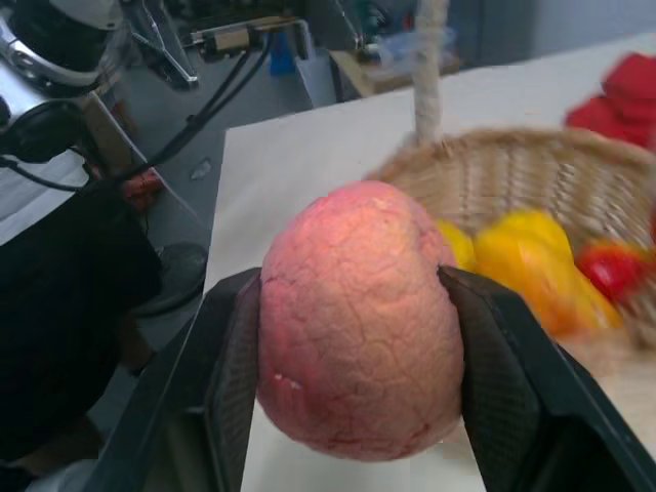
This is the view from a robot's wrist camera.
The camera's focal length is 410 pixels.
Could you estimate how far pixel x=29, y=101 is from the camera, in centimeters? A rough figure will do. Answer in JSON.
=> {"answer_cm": 26}
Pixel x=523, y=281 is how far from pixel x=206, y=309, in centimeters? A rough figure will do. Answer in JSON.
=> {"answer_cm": 22}
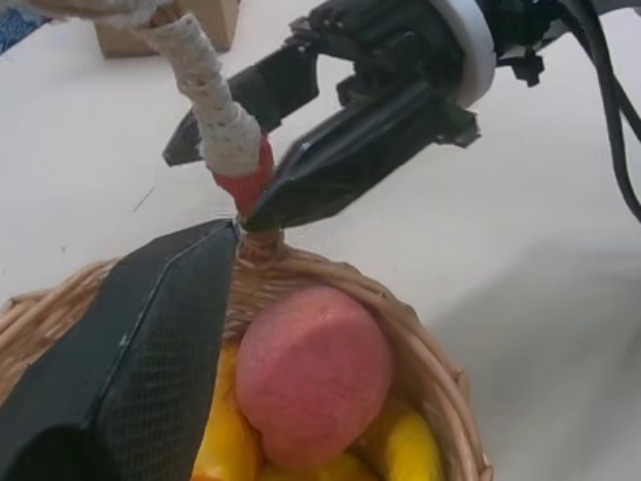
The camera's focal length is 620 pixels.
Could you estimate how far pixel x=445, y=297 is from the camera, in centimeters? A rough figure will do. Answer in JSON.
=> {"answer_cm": 36}
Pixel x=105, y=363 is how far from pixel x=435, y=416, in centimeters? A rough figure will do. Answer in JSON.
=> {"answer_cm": 18}
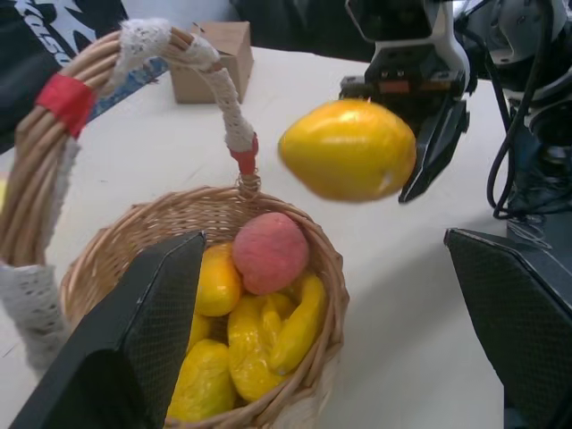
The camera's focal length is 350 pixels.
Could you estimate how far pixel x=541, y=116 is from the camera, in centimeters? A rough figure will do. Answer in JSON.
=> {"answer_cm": 29}
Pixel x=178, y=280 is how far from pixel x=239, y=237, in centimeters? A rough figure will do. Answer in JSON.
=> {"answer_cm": 20}
